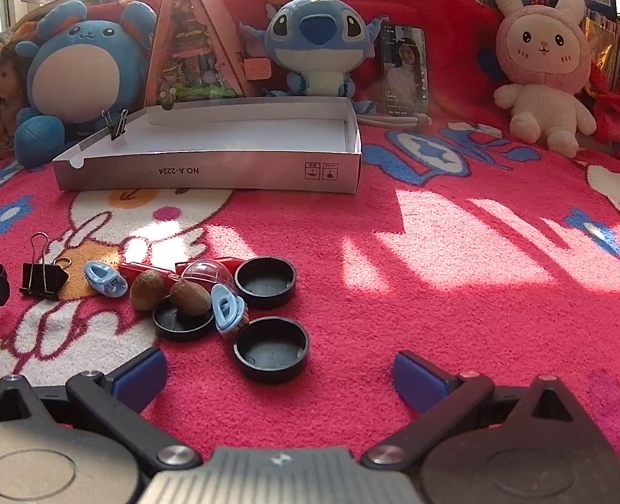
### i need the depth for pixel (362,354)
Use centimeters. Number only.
16.5

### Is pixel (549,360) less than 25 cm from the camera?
yes

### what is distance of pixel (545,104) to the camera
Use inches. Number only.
17.0

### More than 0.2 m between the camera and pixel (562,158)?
yes

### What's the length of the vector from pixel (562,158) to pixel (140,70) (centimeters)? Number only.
63.0

